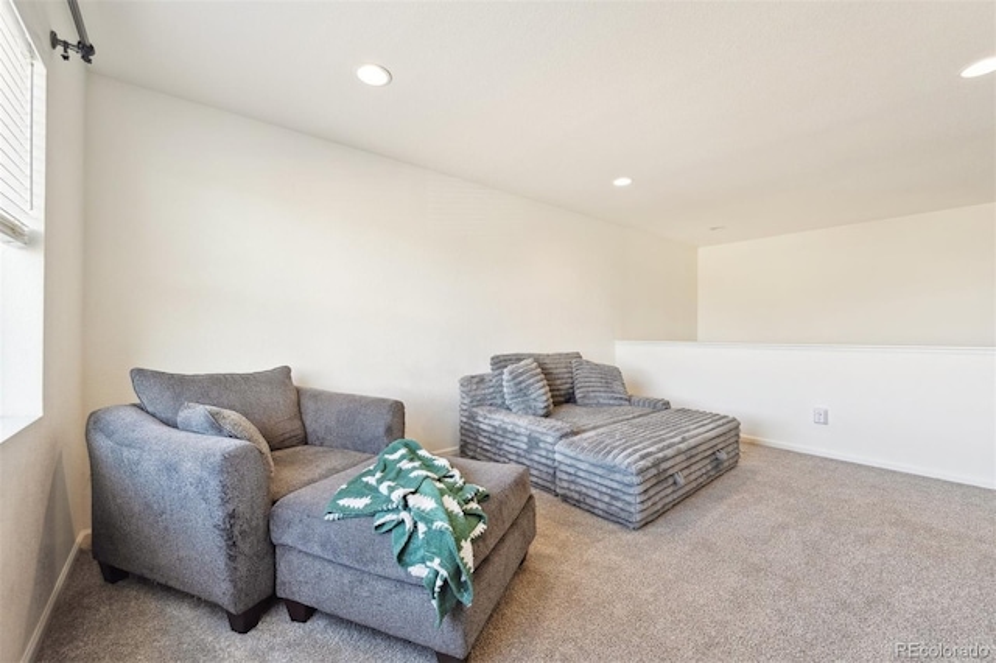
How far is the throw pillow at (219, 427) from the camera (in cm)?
155.2
